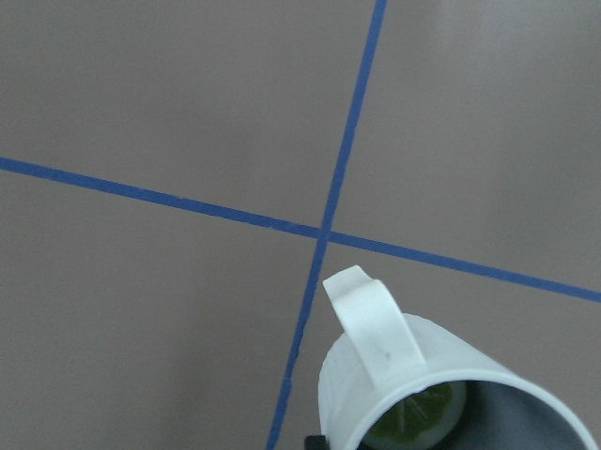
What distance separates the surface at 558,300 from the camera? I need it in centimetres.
approximately 43.9 cm
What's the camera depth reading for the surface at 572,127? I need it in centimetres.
approximately 43.0 cm
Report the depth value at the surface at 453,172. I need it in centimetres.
approximately 41.5 cm
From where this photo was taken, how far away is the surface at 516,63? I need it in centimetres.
approximately 41.7 cm
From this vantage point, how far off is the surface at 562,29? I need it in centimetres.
approximately 42.1 cm
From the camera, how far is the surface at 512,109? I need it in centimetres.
approximately 42.0 cm
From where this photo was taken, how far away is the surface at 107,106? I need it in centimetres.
approximately 36.9 cm
